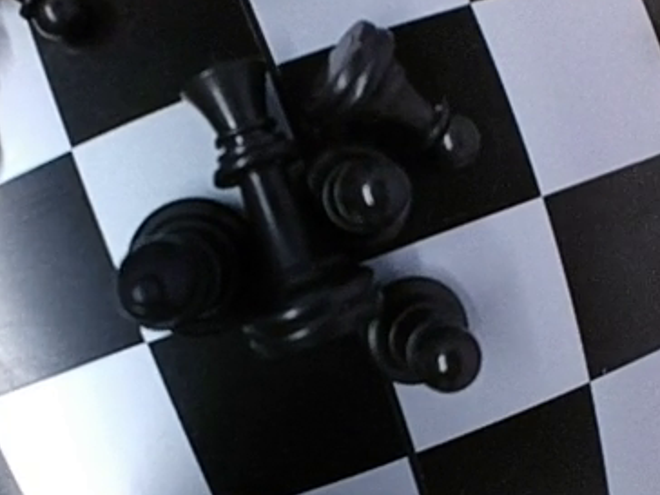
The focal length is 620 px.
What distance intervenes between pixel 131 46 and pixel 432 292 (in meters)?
0.057

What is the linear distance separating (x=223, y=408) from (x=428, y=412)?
3.2cm

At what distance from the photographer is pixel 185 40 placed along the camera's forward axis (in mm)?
86

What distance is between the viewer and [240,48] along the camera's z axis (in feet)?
0.286

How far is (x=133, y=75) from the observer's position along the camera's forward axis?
0.283 feet

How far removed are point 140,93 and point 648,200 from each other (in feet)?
0.269

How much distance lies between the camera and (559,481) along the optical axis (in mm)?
96

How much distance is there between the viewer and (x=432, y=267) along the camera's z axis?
0.300 ft

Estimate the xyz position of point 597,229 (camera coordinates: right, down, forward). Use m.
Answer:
(0.043, -0.004, 0.093)

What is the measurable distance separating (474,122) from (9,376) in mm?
82

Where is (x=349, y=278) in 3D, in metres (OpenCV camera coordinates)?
(0.002, 0.004, 0.075)

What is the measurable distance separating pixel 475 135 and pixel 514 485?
0.057 meters

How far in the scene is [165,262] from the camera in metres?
0.056

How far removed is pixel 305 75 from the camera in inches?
3.47

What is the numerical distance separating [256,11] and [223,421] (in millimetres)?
62

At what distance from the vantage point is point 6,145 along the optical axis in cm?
8.5

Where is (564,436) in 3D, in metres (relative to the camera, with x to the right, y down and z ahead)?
(0.040, 0.031, 0.095)

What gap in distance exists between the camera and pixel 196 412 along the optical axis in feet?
0.296
